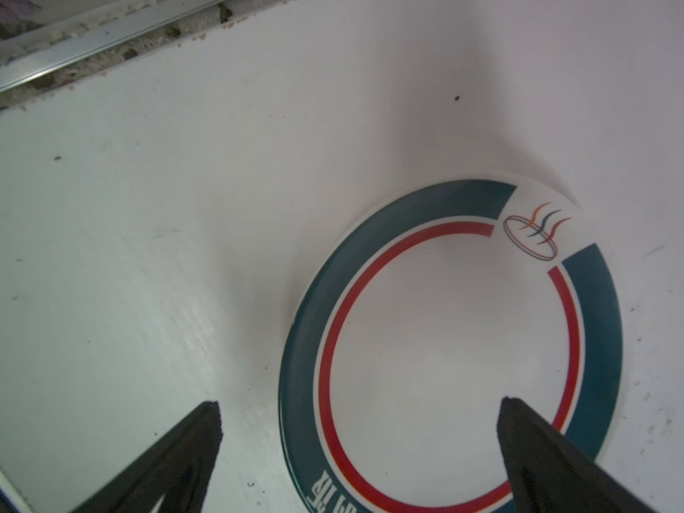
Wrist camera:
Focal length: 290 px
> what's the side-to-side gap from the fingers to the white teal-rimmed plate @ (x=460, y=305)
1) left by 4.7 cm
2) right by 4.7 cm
2)
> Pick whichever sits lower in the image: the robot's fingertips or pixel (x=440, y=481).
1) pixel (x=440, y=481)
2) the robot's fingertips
1)
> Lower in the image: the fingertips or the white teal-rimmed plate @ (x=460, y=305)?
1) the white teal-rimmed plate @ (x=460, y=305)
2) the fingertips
2)
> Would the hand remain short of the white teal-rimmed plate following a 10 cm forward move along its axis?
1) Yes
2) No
2)
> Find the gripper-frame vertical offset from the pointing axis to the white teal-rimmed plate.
up by 0.3 cm
